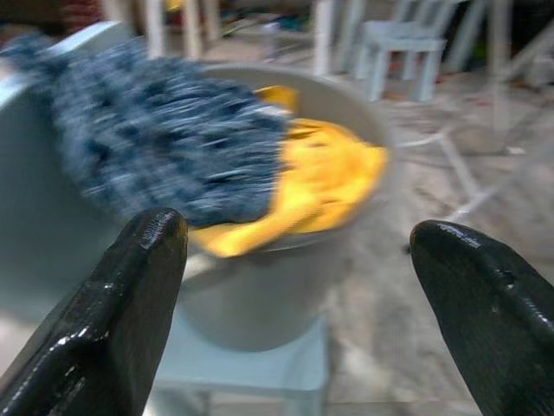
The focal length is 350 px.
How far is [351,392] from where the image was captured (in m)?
0.77

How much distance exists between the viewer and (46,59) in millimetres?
294

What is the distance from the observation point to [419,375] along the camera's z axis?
31.29 inches

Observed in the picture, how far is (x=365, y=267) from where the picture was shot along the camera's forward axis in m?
1.00

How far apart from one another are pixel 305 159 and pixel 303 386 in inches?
13.60

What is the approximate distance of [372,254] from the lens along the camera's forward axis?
103.6 cm

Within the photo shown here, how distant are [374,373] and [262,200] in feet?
2.30

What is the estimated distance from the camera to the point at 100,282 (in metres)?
0.06

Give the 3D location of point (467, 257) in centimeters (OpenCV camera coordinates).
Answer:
(4.1, 1.1, 7.7)

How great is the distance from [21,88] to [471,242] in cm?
35.3

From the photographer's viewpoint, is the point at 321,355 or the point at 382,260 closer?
the point at 321,355

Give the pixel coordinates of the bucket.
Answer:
[286,277]

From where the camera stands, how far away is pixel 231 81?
18.76 inches

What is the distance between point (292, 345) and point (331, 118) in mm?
332

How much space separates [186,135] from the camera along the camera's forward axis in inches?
11.44

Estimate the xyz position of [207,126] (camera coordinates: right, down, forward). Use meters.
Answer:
(-0.063, -0.070, 0.301)

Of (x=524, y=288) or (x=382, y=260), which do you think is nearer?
(x=524, y=288)

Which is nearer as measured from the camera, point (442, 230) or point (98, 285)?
point (98, 285)
